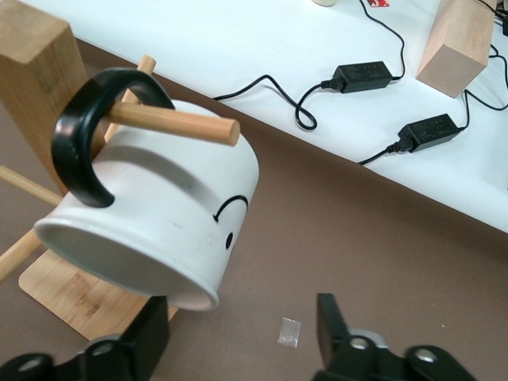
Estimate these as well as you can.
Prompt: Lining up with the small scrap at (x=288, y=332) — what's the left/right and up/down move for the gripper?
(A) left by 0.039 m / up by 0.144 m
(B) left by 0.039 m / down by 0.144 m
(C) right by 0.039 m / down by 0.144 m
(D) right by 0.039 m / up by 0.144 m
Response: C

